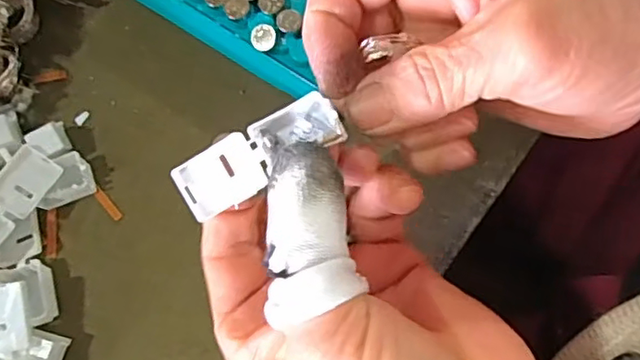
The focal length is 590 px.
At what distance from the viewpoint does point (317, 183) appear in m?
0.169

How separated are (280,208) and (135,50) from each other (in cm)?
16.0

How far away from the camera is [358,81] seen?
0.190 m

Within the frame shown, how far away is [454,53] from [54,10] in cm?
21.3

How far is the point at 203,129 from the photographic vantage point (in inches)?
10.80

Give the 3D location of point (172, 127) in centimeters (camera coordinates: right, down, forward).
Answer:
(-6.9, -2.4, 27.6)

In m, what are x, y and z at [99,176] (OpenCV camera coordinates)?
(-0.101, -0.002, 0.272)

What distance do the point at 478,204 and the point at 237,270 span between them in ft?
0.393

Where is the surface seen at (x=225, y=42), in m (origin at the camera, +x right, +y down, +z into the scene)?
(-0.043, -0.062, 0.269)

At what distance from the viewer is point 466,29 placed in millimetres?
173

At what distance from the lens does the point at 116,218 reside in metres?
0.267

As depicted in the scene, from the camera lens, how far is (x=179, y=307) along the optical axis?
257 mm

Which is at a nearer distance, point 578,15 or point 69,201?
point 578,15

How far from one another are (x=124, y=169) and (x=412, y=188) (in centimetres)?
14.6

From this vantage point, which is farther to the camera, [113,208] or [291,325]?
[113,208]

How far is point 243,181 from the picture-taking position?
0.615ft

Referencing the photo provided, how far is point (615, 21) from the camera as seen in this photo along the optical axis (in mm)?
160

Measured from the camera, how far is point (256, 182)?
186 mm

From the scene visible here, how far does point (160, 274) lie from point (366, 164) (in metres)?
0.120

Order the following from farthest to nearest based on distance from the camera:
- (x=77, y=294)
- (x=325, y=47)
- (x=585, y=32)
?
(x=77, y=294), (x=325, y=47), (x=585, y=32)

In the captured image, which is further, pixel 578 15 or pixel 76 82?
pixel 76 82

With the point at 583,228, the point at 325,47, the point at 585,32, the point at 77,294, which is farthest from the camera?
the point at 583,228

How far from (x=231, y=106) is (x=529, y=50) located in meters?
0.155
